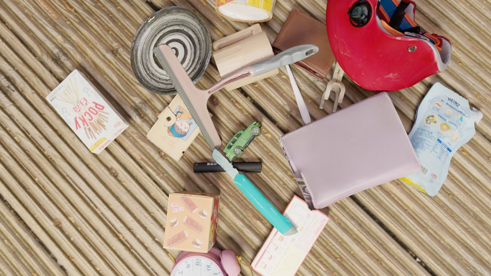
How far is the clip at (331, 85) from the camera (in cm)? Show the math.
Edge pixels: (339, 65), (320, 109)
Actual size ≈ 8.9 cm
Size in pixels = √((339 − 320)² + (109 − 65)²) = 48 px
Focal length ≈ 350 px
Depth = focal length × actual size ÷ size in pixels = 350 × 8.9 ÷ 48 = 64.9 cm
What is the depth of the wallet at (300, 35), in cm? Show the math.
Edge pixels: (280, 29), (335, 60)
Actual size ≈ 12.2 cm
Size in pixels = √((335 − 280)² + (60 − 29)²) = 63 px
Depth = focal length × actual size ÷ size in pixels = 350 × 12.2 ÷ 63 = 67.8 cm
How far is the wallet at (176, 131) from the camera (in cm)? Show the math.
Edge pixels: (181, 98), (148, 140)
Actual size ≈ 10.5 cm
Size in pixels = √((181 − 148)² + (140 − 98)²) = 53 px
Depth = focal length × actual size ÷ size in pixels = 350 × 10.5 ÷ 53 = 69.3 cm
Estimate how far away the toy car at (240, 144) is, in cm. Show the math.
Edge pixels: (259, 123), (228, 159)
Actual size ≈ 9.2 cm
Size in pixels = √((259 − 228)² + (159 − 123)²) = 48 px
Depth = focal length × actual size ÷ size in pixels = 350 × 9.2 ÷ 48 = 67.1 cm
